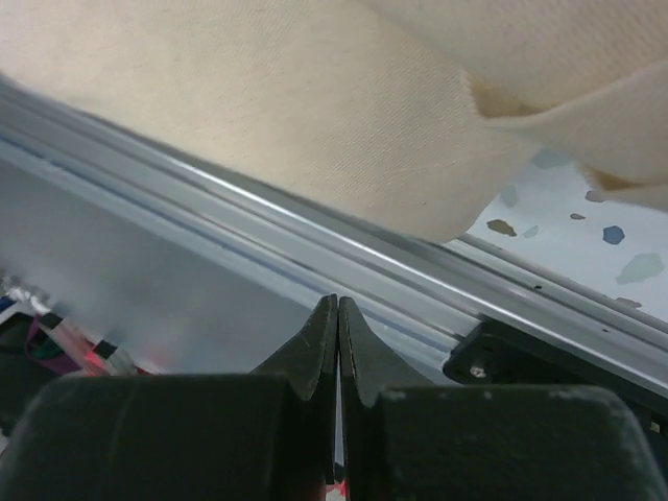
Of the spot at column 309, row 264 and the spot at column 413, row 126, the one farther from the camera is the spot at column 309, row 264.
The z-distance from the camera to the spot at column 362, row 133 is 4.2 in.
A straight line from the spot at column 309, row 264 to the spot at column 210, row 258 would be 3.6 in long.
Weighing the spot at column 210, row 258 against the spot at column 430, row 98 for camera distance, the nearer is the spot at column 430, row 98.
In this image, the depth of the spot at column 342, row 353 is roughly 3.7 in.
